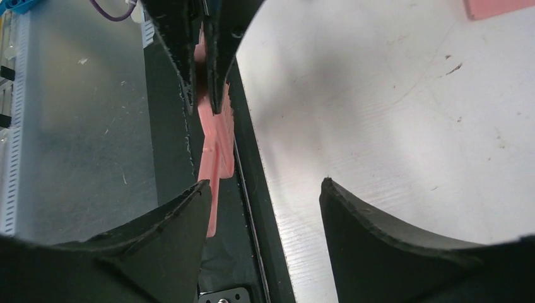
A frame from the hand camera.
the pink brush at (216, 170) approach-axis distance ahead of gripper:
2.8 centimetres
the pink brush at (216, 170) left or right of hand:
Left
